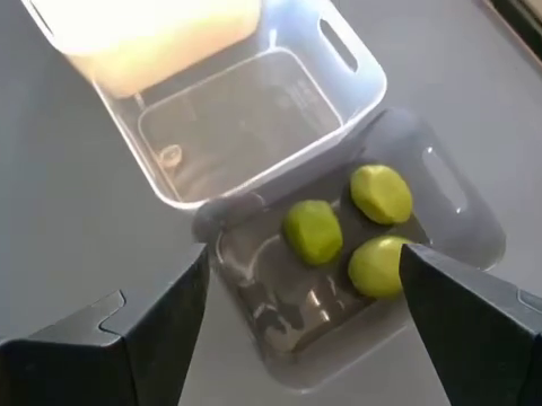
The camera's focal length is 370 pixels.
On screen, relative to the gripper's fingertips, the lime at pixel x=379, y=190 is higher.
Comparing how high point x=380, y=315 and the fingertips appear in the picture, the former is lower.
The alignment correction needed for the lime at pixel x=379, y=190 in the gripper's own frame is 0.073 meters right and 0.041 meters down.
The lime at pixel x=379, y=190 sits 0.214 meters from the gripper's fingertips.
